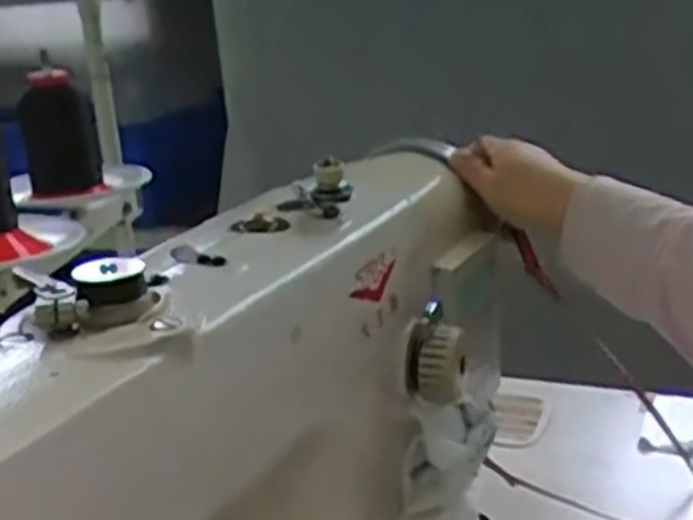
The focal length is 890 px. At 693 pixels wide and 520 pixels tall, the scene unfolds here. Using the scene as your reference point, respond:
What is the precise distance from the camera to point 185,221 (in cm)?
166.4

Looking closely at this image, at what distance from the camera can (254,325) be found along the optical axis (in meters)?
0.34

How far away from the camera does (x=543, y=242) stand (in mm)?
555

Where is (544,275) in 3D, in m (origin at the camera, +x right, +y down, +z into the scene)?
(0.131, 0.010, 0.587)

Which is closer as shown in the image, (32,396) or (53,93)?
(32,396)

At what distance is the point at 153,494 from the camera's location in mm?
298

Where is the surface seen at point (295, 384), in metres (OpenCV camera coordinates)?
(-0.021, 0.052, 0.369)

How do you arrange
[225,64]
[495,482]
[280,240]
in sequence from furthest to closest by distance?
[225,64]
[495,482]
[280,240]

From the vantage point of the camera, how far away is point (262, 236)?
1.363ft

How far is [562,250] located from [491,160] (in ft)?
0.28

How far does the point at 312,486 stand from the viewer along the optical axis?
41.4 cm

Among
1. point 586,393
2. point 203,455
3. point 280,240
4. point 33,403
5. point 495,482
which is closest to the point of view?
point 33,403

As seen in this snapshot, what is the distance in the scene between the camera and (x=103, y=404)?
11.23 inches

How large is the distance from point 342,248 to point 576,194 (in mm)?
174

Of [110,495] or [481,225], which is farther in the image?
[481,225]

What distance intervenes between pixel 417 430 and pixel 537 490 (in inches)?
4.17

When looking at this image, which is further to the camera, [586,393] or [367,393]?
[586,393]

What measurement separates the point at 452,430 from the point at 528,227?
0.15 m

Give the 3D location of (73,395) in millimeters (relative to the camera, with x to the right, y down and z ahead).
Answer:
(-85, 42, 279)

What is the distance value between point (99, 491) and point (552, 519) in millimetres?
337

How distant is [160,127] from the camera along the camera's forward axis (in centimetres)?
161.7

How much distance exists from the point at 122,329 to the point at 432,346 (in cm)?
19.8

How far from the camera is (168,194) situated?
1654mm
